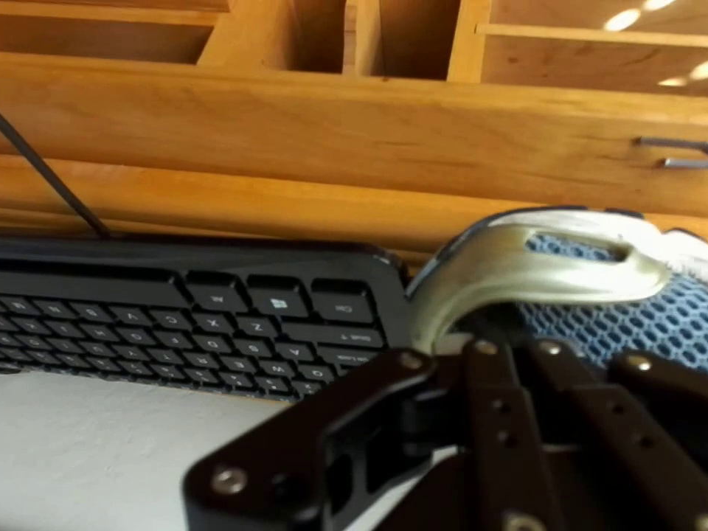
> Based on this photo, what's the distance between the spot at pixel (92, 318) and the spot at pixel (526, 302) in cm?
18.0 centimetres
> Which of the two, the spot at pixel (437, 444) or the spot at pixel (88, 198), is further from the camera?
The spot at pixel (88, 198)
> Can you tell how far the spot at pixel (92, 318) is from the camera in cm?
23.8 centimetres
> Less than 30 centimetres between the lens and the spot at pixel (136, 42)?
Nope
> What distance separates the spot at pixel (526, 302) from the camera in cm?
16.2 centimetres
